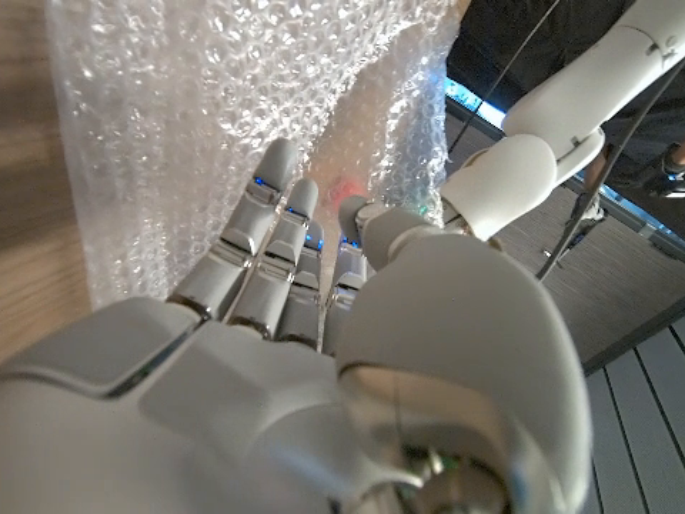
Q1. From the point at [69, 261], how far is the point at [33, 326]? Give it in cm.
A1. 4.4 centimeters

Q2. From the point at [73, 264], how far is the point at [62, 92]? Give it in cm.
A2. 10.2 centimeters

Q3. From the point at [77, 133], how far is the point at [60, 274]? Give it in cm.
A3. 8.9 centimeters

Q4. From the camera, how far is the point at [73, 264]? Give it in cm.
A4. 20.4 centimeters

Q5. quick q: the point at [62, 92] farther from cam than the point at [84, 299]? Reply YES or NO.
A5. NO

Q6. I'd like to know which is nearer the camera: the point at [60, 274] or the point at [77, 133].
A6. the point at [77, 133]

